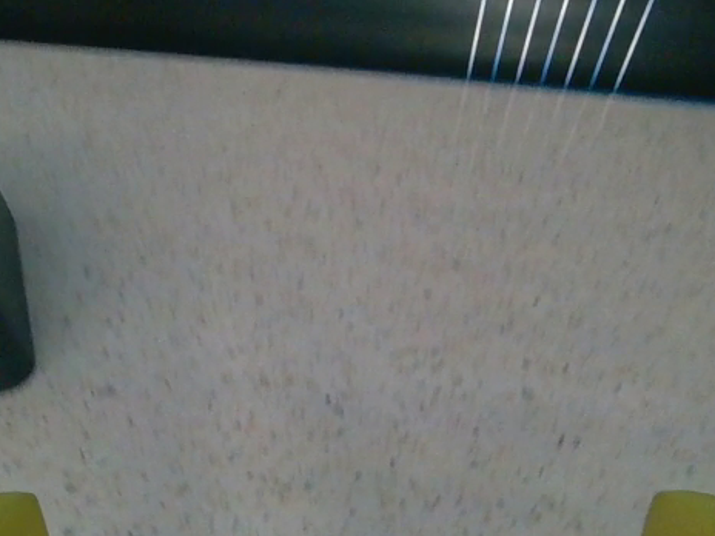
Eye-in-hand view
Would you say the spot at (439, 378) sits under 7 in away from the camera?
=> No
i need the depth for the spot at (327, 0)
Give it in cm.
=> 44.1 cm
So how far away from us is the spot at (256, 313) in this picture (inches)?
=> 11.4 in
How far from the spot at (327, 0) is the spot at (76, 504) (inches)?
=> 14.5 in
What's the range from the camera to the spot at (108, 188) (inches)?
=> 13.6 in
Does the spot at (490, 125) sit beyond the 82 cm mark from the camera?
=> No
